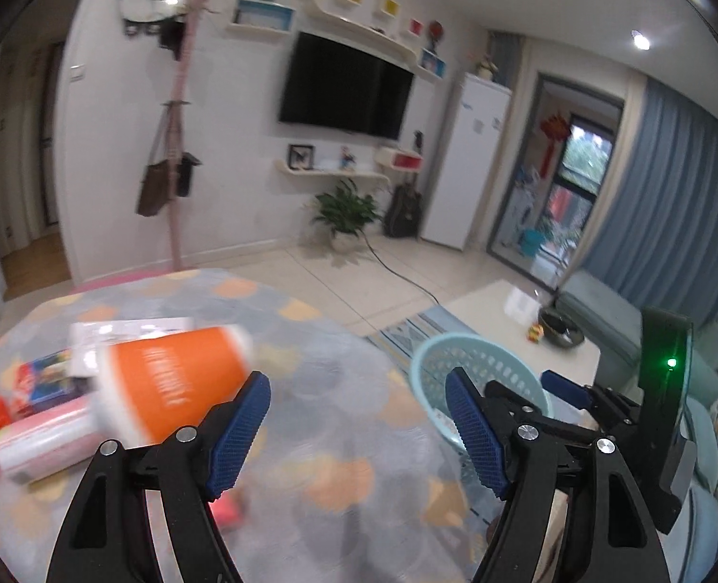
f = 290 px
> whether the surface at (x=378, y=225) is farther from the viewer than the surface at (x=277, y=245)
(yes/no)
Yes.
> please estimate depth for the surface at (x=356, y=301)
171 centimetres.
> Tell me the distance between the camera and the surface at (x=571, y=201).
318 centimetres.
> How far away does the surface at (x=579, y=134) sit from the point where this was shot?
278 centimetres.
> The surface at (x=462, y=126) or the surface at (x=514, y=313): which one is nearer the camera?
The surface at (x=514, y=313).
